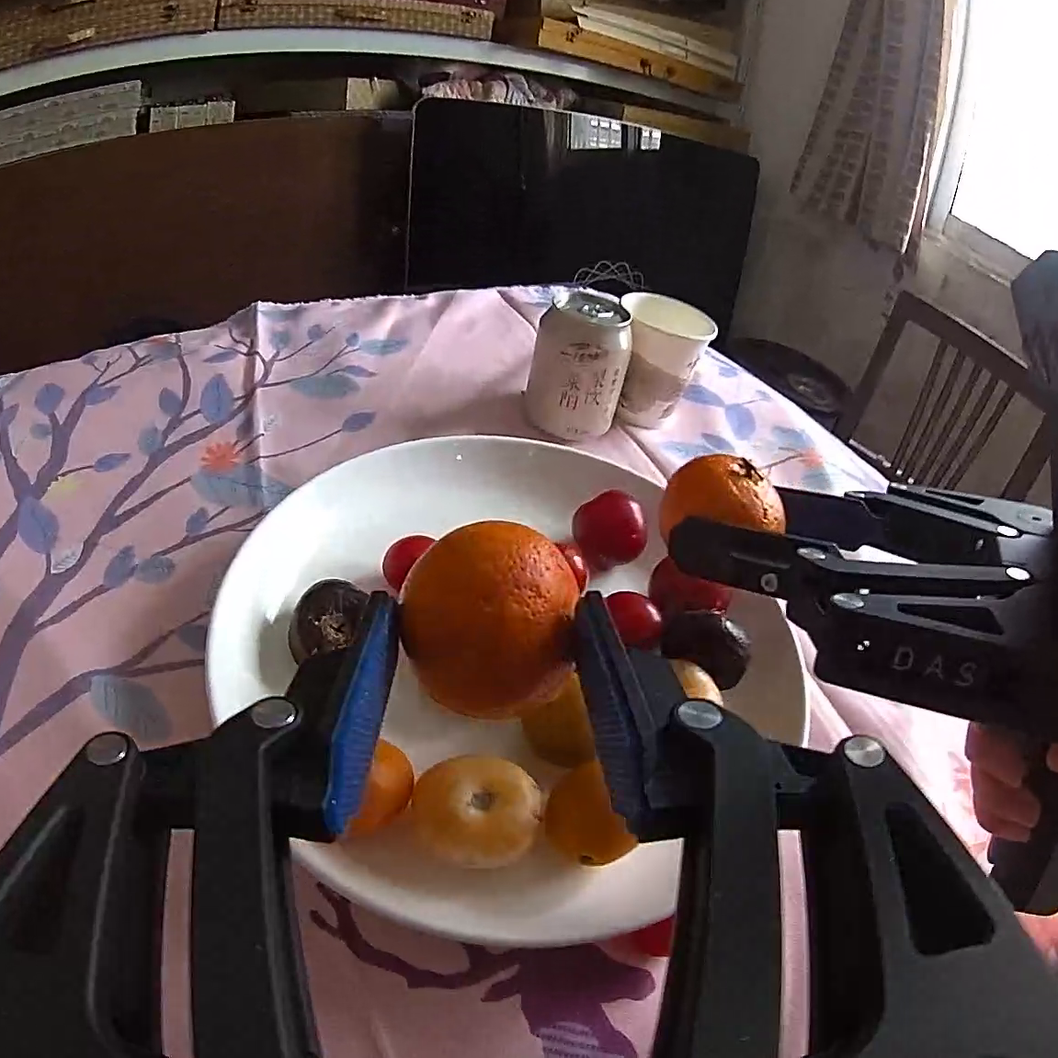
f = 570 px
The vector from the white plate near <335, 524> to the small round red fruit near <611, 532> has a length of 13.4cm.
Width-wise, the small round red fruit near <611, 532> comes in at 3.7cm.
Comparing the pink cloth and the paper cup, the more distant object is the paper cup.
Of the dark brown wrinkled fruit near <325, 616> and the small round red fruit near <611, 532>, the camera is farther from the small round red fruit.
